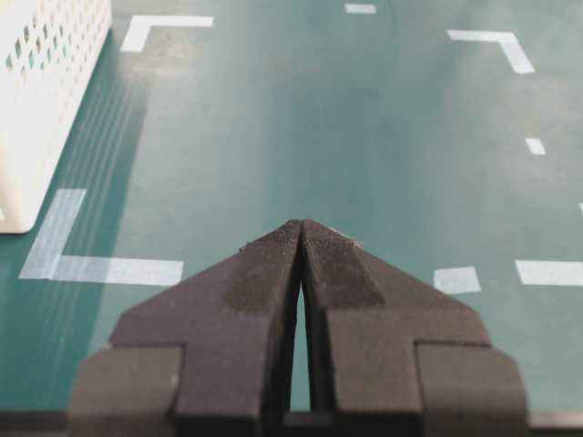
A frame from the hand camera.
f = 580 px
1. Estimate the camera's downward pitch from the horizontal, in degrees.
About 45°
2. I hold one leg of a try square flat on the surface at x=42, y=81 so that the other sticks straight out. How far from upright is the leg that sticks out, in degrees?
About 86°
